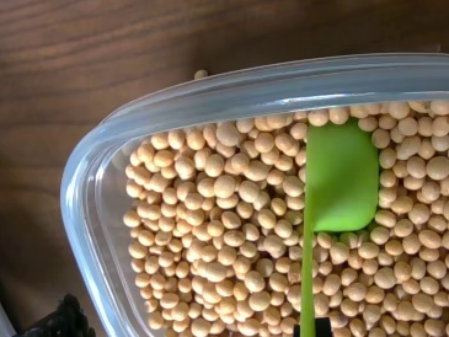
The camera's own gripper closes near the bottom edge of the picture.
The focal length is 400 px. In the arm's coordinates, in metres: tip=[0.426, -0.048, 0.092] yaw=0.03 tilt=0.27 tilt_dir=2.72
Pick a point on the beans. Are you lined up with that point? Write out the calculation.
Beans: at (218, 231)
Going straight down, the gripper lands at: (310, 236)
Gap right in the image ~ -0.033 m
Gap up in the image ~ -0.001 m
Image right, in the arm's axes = (cos(yaw), sin(yaw)) = (cos(0.03), sin(0.03)) = (1.000, 0.030)
Image up, in the arm's axes = (-sin(yaw), cos(yaw)) = (-0.030, 1.000)
Move = gap right * image right + gap up * image up = -0.033 * (1.000, 0.030) + (-0.001) * (-0.030, 1.000) = (-0.033, -0.002) m
Target = tip + move = (0.426, -0.048) + (-0.033, -0.002) = (0.393, -0.050) m
Distance to move = sqrt((-0.033)**2 + (-0.002)**2) = 0.033 m
Lined up (within 0.02 m)? 0.033 >= 0.02, so no
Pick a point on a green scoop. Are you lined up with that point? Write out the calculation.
Green scoop: at (341, 182)
Going straight down, the gripper lands at: (310, 236)
Gap right in the image ~ 0.010 m
Gap up in the image ~ 0.021 m
Image right, in the arm's axes = (cos(yaw), sin(yaw)) = (cos(0.03), sin(0.03)) = (1.000, 0.030)
Image up, in the arm's axes = (-sin(yaw), cos(yaw)) = (-0.030, 1.000)
Move = gap right * image right + gap up * image up = 0.010 * (1.000, 0.030) + 0.021 * (-0.030, 1.000) = (0.009, 0.021) m
Target = tip + move = (0.426, -0.048) + (0.009, 0.021) = (0.435, -0.027) m
Distance to move = sqrt(0.009**2 + 0.021**2) = 0.023 m
Lined up (within 0.02 m)? 0.023 >= 0.02, so no
